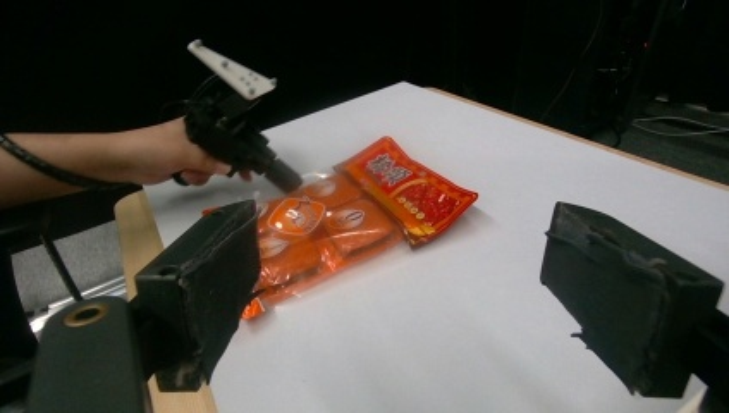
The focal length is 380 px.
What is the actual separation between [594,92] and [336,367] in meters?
1.73

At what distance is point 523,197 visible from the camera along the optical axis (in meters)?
0.41

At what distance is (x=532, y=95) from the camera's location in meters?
1.55

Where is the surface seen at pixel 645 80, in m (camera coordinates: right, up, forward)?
(1.081, 0.482, 1.421)

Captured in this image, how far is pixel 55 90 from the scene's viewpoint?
996 mm

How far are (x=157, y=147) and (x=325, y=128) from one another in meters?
0.27

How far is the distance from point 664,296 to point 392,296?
10.33 inches

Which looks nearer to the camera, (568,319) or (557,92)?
(568,319)

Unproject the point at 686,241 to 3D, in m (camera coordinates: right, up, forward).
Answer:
(0.287, -0.032, 0.329)

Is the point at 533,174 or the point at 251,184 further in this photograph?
the point at 251,184

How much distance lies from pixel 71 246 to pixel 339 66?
1282mm

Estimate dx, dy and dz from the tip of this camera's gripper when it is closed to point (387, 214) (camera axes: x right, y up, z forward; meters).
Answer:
(0.016, -0.002, 0.279)

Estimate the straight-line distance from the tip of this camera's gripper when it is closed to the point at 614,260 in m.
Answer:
0.06

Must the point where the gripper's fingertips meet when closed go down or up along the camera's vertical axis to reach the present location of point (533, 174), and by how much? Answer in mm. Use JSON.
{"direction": "up", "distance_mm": 43}

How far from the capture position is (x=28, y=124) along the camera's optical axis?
39.47 inches

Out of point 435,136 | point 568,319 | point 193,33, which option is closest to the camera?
point 568,319

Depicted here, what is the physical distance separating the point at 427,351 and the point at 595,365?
0.11m

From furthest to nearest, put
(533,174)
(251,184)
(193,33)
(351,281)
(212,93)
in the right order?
1. (193,33)
2. (251,184)
3. (533,174)
4. (212,93)
5. (351,281)

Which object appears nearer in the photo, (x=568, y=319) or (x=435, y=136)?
(x=568, y=319)

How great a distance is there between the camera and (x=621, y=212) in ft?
1.21

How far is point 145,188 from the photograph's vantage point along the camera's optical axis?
520 millimetres

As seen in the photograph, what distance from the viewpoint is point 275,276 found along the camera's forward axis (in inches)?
13.52

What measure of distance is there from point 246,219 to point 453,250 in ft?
0.95

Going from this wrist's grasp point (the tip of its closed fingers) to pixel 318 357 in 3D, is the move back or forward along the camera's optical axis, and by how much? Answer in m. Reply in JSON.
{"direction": "forward", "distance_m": 0.167}

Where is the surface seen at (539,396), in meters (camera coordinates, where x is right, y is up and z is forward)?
(0.113, -0.123, 0.239)

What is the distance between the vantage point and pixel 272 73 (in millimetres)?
1269

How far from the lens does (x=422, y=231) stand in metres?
0.36
